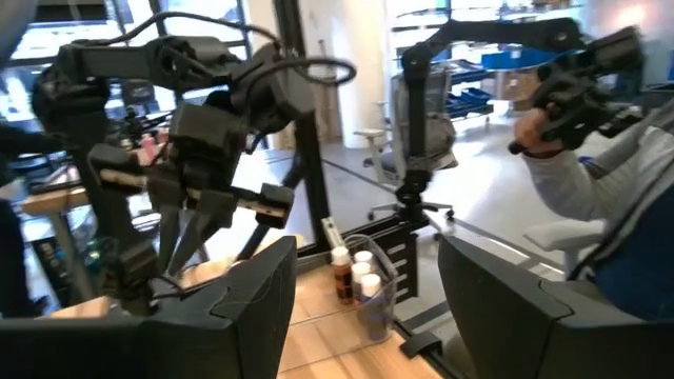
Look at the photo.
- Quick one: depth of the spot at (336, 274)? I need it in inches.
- Looks like 23.4in.
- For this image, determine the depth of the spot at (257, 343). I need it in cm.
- Looks like 6.9cm.
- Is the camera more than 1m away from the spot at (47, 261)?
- yes
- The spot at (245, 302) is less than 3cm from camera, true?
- no
